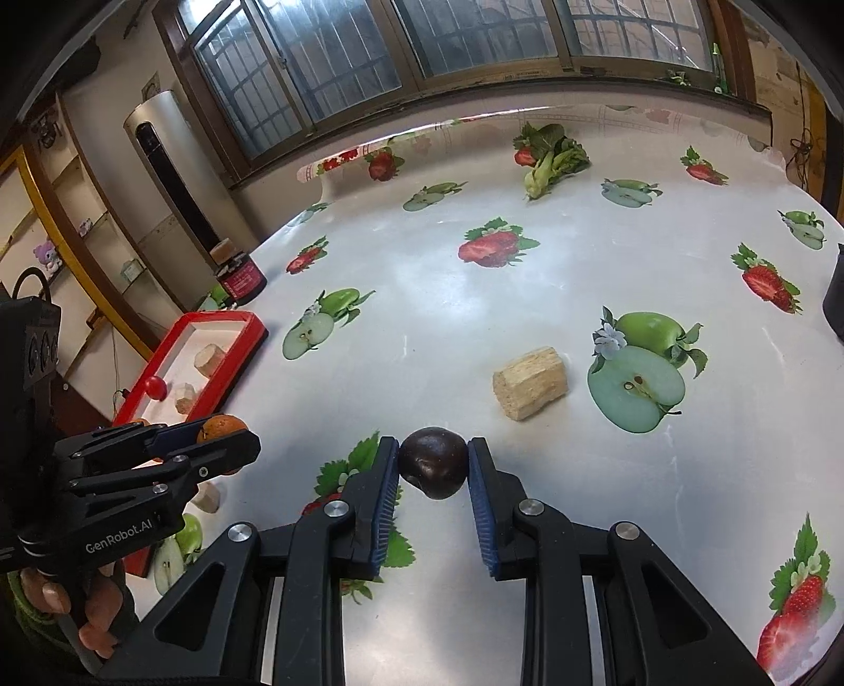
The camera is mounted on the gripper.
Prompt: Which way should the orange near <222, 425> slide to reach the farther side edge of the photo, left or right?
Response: right

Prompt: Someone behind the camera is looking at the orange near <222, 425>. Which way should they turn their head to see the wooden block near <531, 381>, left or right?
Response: right

